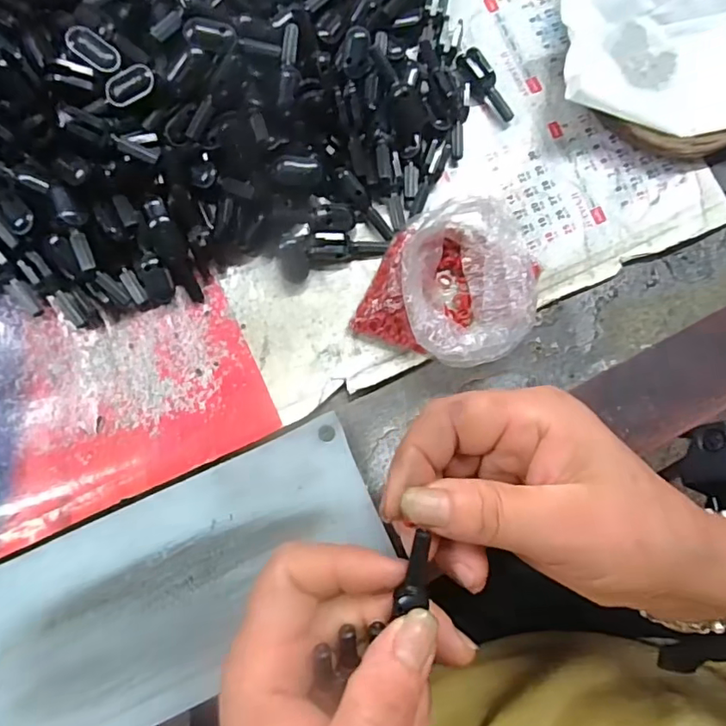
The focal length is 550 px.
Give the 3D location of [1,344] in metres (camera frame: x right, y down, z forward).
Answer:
(-0.170, -0.009, 0.263)

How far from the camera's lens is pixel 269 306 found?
276mm

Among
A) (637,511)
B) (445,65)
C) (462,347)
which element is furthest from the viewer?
(445,65)

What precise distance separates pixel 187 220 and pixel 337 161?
3.14 inches

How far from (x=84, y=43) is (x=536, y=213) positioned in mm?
231

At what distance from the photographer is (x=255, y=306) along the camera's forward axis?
0.275 meters

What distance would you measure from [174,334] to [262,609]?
0.140 metres

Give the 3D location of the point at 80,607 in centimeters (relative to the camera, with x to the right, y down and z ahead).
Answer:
(-12.5, 10.8, 24.9)

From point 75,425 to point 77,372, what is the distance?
0.025 meters

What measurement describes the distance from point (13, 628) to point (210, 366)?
0.141m

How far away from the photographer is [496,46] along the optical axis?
0.988ft

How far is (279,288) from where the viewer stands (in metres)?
0.278

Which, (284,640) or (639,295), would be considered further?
(639,295)

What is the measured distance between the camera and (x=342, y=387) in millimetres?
273

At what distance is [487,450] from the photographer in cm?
19.8

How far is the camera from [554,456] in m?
0.192

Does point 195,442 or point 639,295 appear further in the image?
point 639,295

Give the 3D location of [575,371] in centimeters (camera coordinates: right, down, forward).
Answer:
(11.3, 0.4, 28.8)

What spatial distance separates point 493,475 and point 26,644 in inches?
8.53

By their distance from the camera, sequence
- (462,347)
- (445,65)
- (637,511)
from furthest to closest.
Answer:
(445,65) > (462,347) > (637,511)

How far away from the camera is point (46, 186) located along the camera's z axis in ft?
0.803

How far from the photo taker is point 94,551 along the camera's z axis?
0.826 feet

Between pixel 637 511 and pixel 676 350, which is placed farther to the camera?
pixel 676 350
